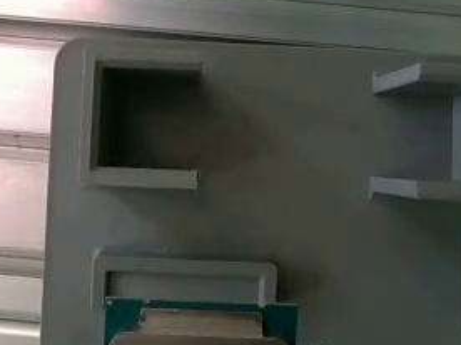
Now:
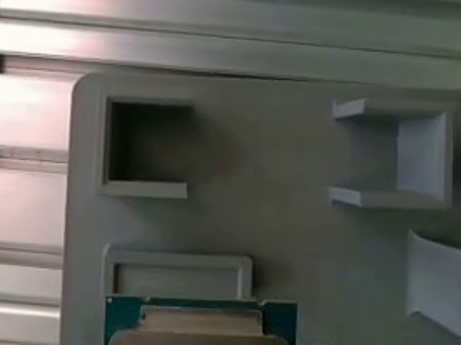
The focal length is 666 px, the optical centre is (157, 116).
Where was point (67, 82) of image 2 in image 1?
[49, 50]
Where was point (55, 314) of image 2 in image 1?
[33, 331]
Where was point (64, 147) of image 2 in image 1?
[45, 129]
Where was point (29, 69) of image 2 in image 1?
[3, 35]
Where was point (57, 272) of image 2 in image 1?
[35, 281]
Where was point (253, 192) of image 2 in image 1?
[276, 183]
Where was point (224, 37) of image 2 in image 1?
out of view
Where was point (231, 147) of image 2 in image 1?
[249, 128]
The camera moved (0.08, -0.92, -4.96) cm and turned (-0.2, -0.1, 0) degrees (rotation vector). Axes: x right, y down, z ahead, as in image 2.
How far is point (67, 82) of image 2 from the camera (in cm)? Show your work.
Match in image 1: (49, 50)
Lens distortion: small
With the camera's turn undone = (49, 50) rotated by (0.2, 0.1, 0) degrees = (50, 48)
Shift in y = 48 - 82 = -34 px
Pixels from centre = 48 - 116 = -68 px
Depth = (focal length × move down - pixels from centre × move ahead) / shift = (666 × (-0.92) - (-68) × (-4.96)) / (-34) = (-612.72 - 337.28) / (-34) = -950 / (-34) = 27.9 cm
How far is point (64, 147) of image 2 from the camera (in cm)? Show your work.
Match in image 1: (45, 129)
Lens distortion: small
With the camera's turn undone = (45, 129) rotated by (0.2, 0.1, 0) degrees = (46, 127)
Shift in y = 127 - 147 = -20 px
Pixels from centre = 127 - 116 = 11 px
Depth = (focal length × move down - pixels from centre × move ahead) / shift = (666 × (-0.92) - 11 × (-4.96)) / (-20) = (-612.72 - (-54.56)) / (-20) = -558.16 / (-20) = 27.9 cm
